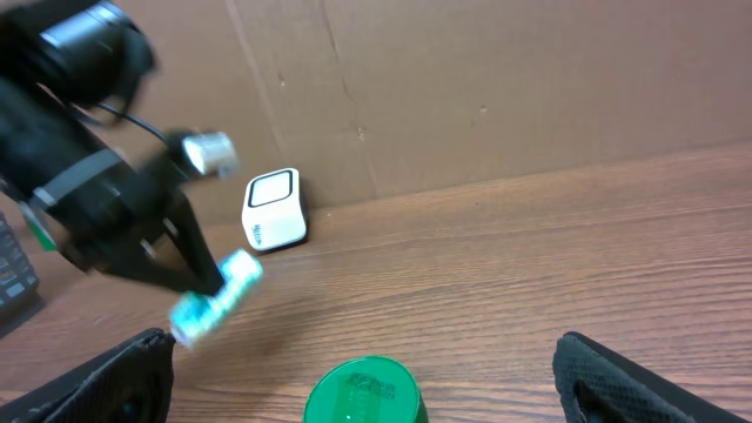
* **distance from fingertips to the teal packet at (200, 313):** 23 centimeters
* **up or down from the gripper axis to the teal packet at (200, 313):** down
